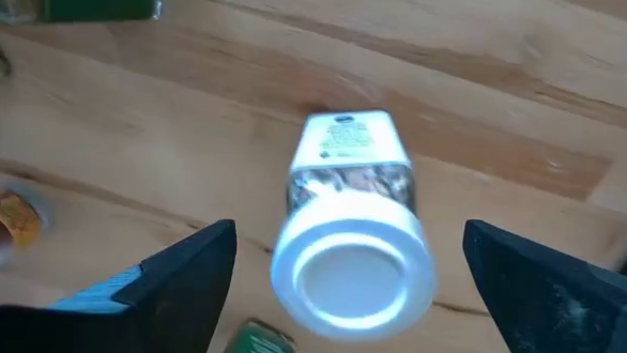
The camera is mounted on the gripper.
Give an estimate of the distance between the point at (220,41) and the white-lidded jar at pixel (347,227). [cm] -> 12.8 cm
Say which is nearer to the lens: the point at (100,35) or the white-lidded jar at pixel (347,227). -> the white-lidded jar at pixel (347,227)
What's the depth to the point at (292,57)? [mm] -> 173 mm
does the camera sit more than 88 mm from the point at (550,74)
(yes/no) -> yes
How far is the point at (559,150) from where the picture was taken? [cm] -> 18.2 cm
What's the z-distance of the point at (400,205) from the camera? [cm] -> 9.8 cm
